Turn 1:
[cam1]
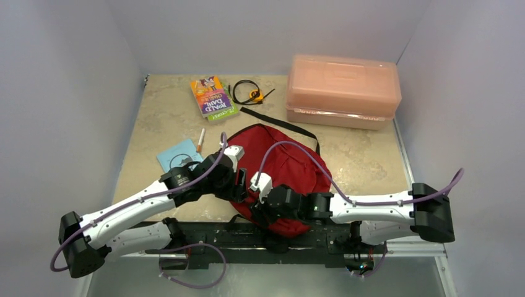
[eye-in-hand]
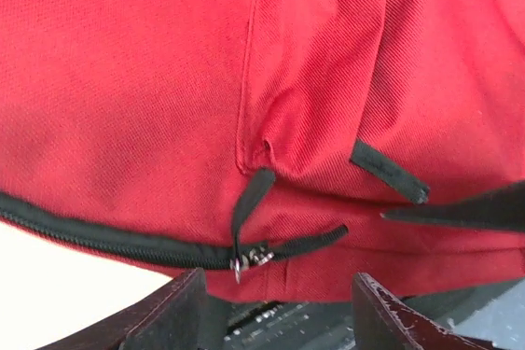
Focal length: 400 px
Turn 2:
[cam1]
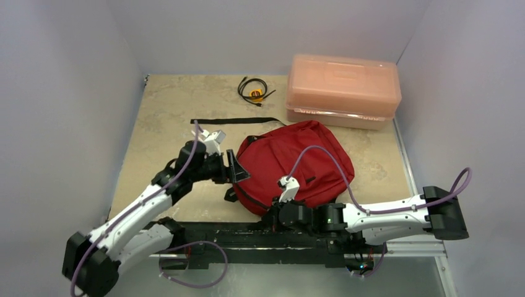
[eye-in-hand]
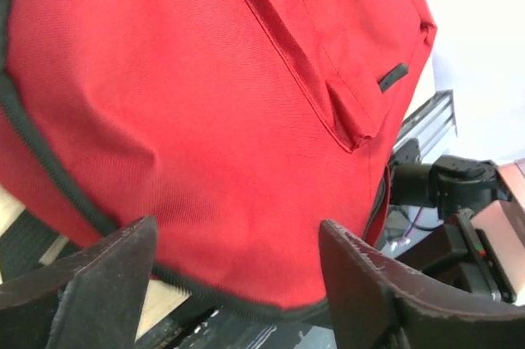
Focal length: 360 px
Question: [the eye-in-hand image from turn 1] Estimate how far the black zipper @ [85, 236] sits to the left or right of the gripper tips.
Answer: 8.7 centimetres to the left

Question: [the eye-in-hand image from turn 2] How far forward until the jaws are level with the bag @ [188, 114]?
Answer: 7.7 centimetres

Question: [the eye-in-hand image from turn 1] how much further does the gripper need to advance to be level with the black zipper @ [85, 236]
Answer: 2.9 centimetres

